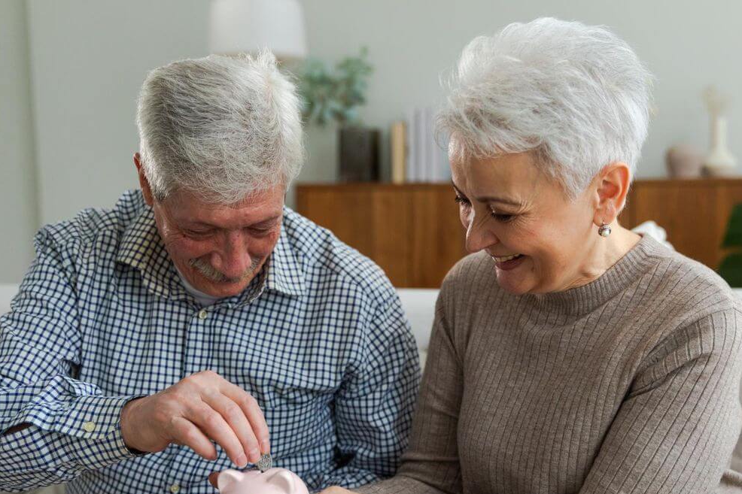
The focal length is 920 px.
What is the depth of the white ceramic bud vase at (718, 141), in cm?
397.7
